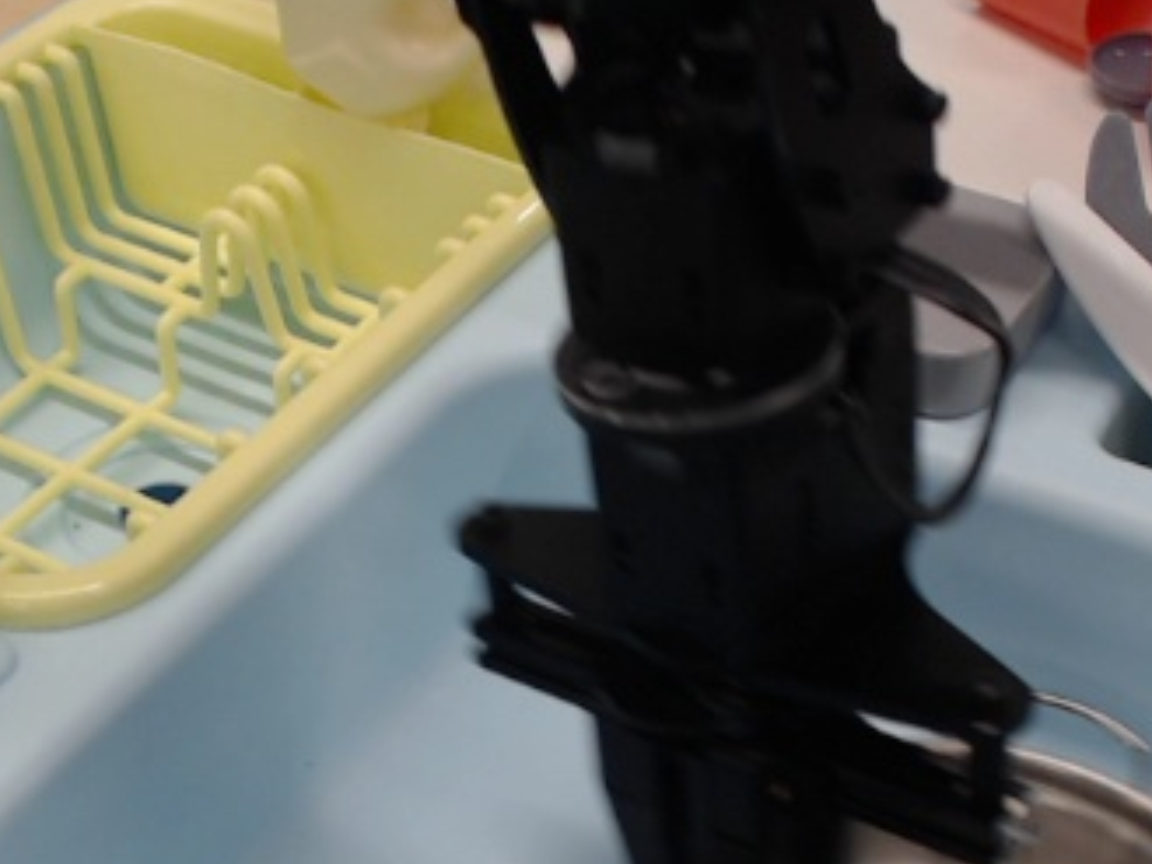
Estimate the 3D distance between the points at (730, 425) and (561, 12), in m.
0.060
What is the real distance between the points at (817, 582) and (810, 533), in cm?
0.9
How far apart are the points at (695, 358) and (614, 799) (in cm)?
8.8
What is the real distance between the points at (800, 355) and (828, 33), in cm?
4.4
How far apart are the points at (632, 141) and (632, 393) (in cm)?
3.4
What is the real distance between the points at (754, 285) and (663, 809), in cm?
9.6
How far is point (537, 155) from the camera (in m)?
0.284
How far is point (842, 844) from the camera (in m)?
0.350
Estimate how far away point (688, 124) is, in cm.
26.8
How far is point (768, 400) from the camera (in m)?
0.279
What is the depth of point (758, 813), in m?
0.320
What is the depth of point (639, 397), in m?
0.283
